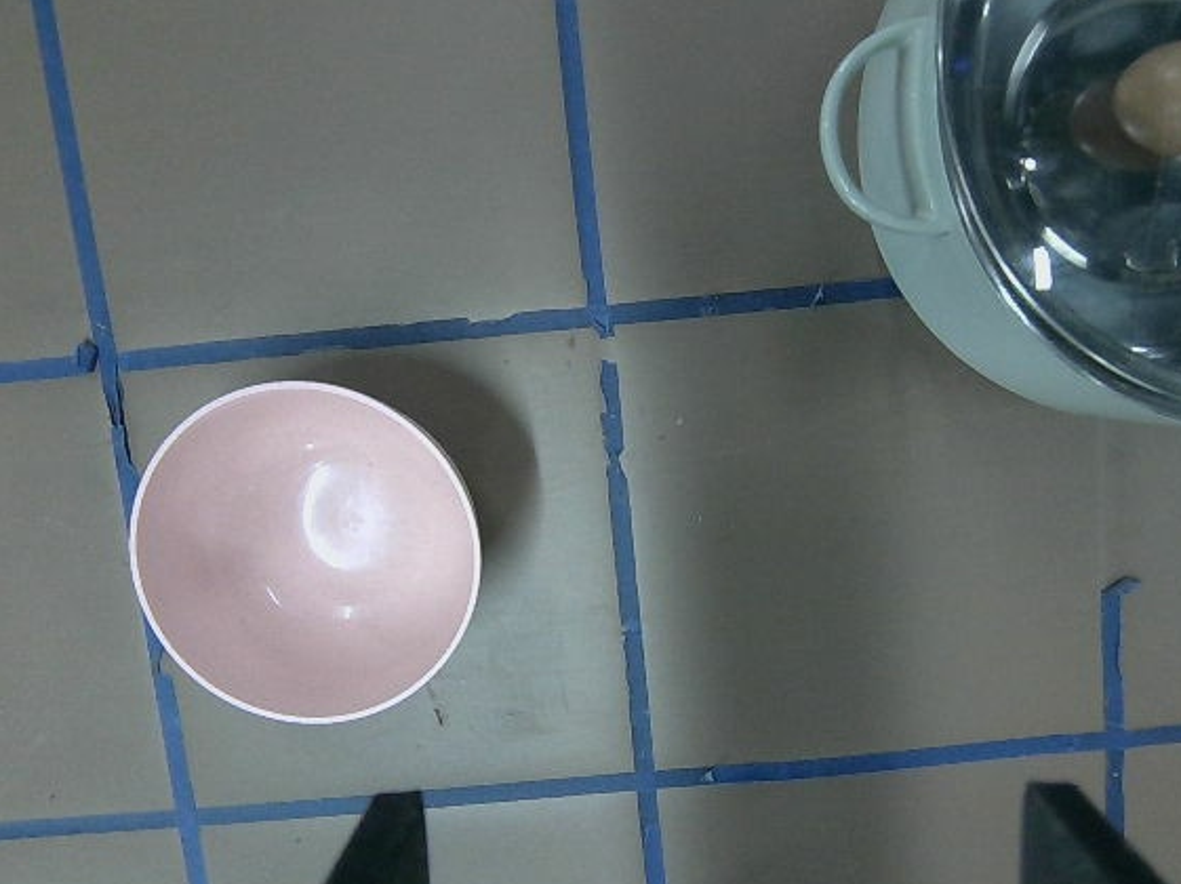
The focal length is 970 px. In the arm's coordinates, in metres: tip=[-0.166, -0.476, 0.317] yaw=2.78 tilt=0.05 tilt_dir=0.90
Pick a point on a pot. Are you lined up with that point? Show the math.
Pot: pixel (954, 314)
Where the gripper would land: (676, 483)
Offset right in the picture ≈ 0.105 m
Offset up in the picture ≈ 0.080 m
Picture right, in the arm's axes = (cos(yaw), sin(yaw)) = (cos(2.78), sin(2.78)) = (-0.935, 0.354)
Picture up, in the arm's axes = (-sin(yaw), cos(yaw)) = (-0.354, -0.935)
Move = offset right × picture right + offset up × picture up = 0.105 × (-0.935, 0.354) + 0.080 × (-0.354, -0.935) = (-0.126, -0.038) m
New position = tip + move = (-0.166, -0.476) + (-0.126, -0.038) = (-0.292, -0.514) m
Distance to move = √((-0.126)² + (-0.038)²) = 0.132 m
Lined up (within 0.02 m)? 0.132 ≥ 0.02, so no
